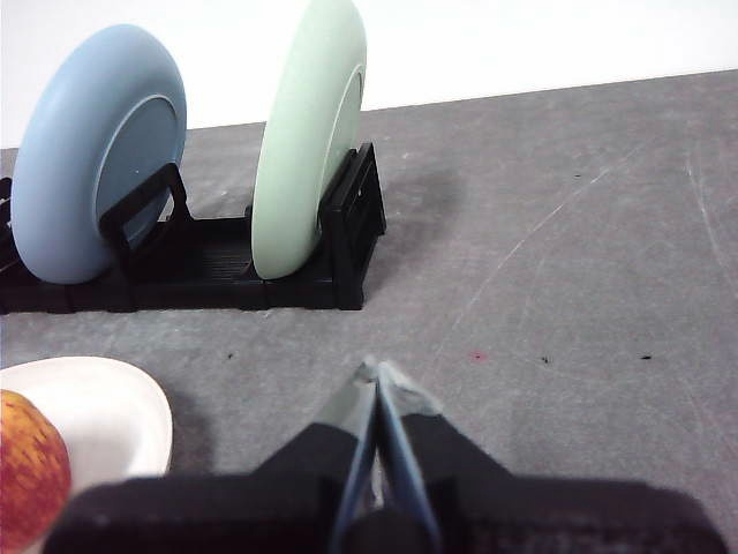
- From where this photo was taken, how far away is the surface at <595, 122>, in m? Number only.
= 0.580
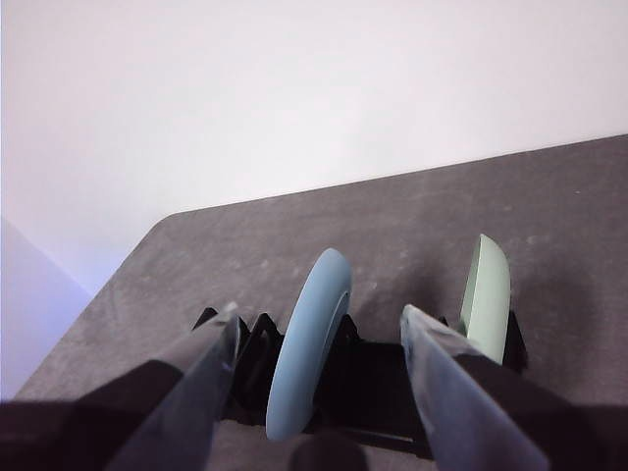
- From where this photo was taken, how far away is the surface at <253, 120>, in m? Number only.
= 0.811
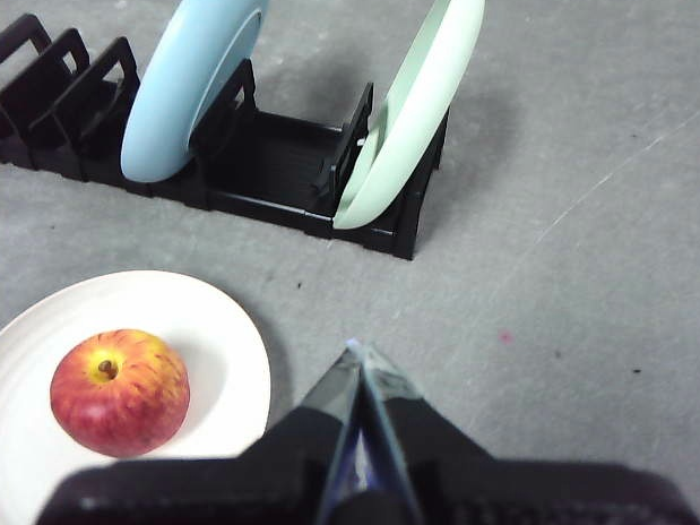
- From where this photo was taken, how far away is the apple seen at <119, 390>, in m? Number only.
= 0.276
